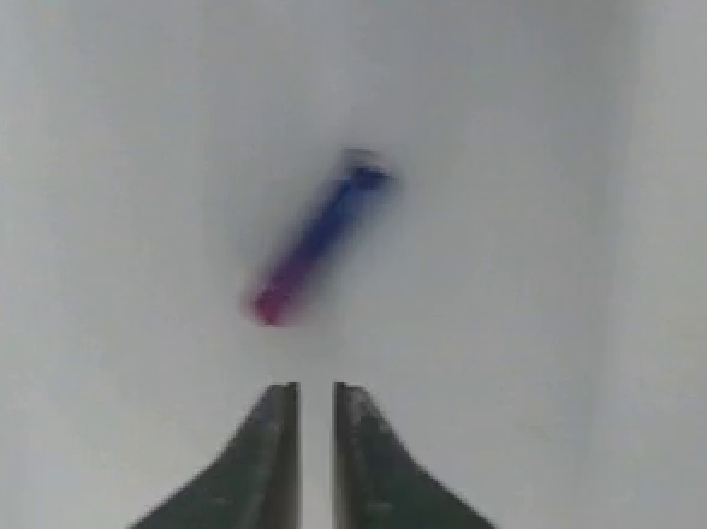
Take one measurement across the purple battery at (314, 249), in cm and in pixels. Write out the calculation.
True size ≈ 4.5 cm
Opposite edges: (265, 324), (376, 158)
Size in pixels = sqrt((376 - 265)^2 + (324 - 158)^2) = 200 px
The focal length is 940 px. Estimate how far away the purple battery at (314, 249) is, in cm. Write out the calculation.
Depth = focal length * true size / size in pixels = 940 * 4.5 / 200 = 21.1 cm
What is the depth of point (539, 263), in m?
0.179
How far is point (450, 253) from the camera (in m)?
0.187
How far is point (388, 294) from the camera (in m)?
0.196
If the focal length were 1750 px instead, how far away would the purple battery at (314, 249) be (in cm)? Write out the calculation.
Depth = focal length * true size / size in pixels = 1750 * 4.5 / 200 = 39.4 cm
